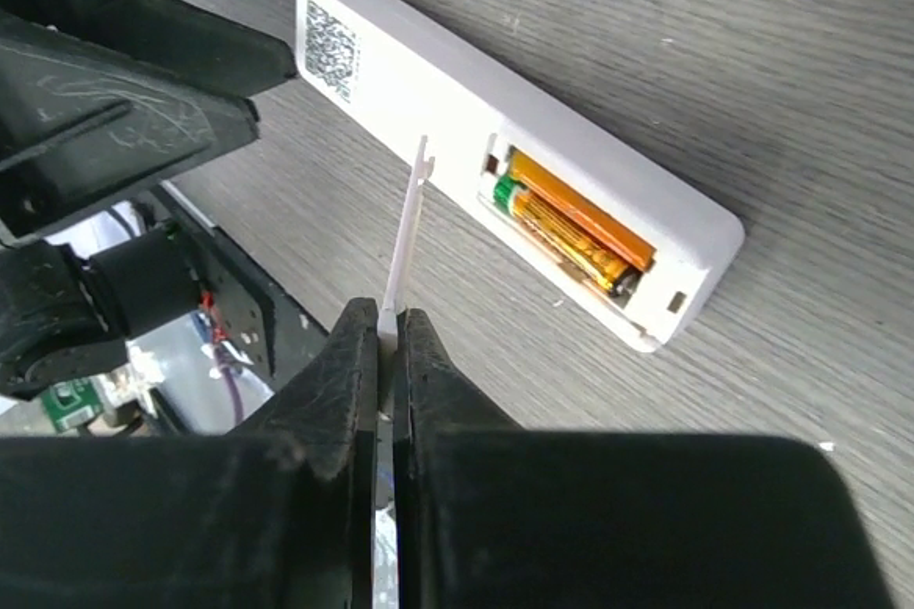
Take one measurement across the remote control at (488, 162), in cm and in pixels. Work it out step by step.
Actual size ≈ 3.9 cm
Edge pixels: (460, 206), (537, 88)
Apparent size = √((537 - 460)² + (206 - 88)²) = 141 px
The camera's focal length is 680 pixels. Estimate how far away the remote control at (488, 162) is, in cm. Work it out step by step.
Distance from the camera = focal length · actual size / apparent size = 680 · 3.9 / 141 = 18.8 cm
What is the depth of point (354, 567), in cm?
6.1
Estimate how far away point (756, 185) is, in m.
0.144
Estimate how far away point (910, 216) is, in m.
0.124
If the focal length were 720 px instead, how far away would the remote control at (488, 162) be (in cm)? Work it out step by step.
Distance from the camera = focal length · actual size / apparent size = 720 · 3.9 / 141 = 19.9 cm
